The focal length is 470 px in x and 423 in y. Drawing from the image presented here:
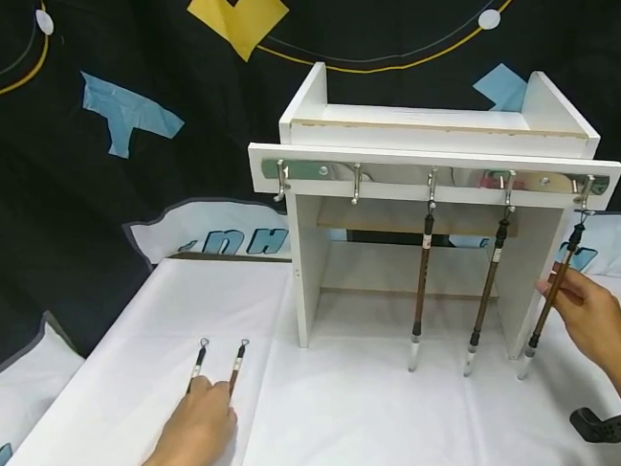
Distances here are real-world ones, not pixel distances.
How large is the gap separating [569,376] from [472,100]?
0.463 meters

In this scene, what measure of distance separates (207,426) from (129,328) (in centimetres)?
29.3

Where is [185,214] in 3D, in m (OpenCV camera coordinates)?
(-0.222, -0.039, 0.879)

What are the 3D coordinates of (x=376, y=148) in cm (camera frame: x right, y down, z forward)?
(6.7, -9.5, 46.2)

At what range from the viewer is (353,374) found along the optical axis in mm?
672

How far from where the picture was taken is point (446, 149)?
0.452 m

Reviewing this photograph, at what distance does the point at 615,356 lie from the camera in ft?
1.516

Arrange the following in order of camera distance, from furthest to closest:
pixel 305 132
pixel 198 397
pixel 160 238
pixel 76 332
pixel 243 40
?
pixel 160 238, pixel 76 332, pixel 243 40, pixel 198 397, pixel 305 132

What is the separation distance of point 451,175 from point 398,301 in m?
0.288

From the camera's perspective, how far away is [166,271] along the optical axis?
87.7 centimetres

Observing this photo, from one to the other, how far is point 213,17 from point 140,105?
0.598ft

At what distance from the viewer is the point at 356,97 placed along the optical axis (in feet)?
2.291

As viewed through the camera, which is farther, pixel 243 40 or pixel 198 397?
pixel 243 40

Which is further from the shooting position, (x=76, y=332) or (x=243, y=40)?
(x=76, y=332)

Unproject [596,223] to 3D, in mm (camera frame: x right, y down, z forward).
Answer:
(493, -17, 748)

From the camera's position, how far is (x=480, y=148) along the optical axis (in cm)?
44.5

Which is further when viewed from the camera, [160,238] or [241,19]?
[160,238]

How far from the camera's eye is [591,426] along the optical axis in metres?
0.463

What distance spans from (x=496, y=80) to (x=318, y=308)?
485 millimetres

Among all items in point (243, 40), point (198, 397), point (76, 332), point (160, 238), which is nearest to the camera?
point (198, 397)

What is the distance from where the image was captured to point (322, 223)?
0.725 m

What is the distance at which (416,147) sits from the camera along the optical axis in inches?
17.95

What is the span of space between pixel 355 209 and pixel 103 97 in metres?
0.382
